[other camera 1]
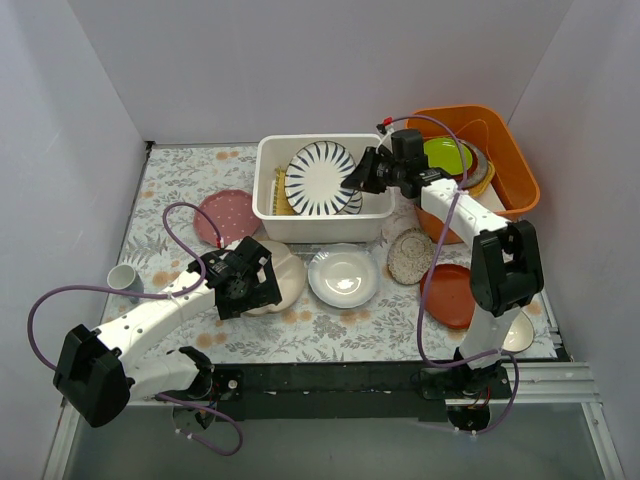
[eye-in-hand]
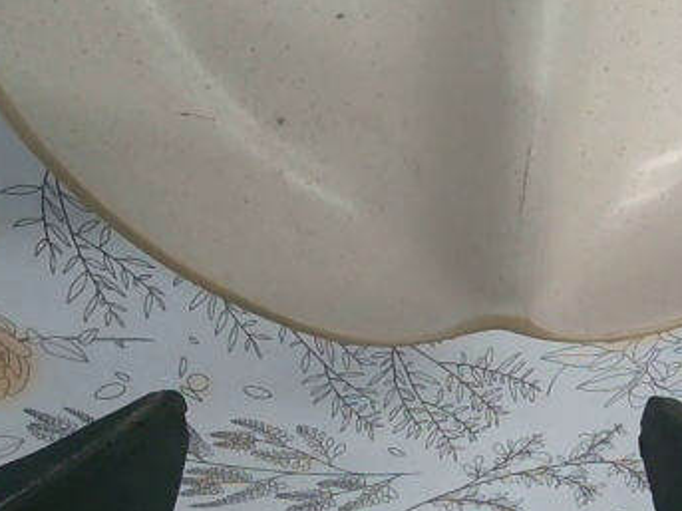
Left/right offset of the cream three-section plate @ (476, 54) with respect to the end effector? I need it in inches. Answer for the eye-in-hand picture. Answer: right by 0.5 in
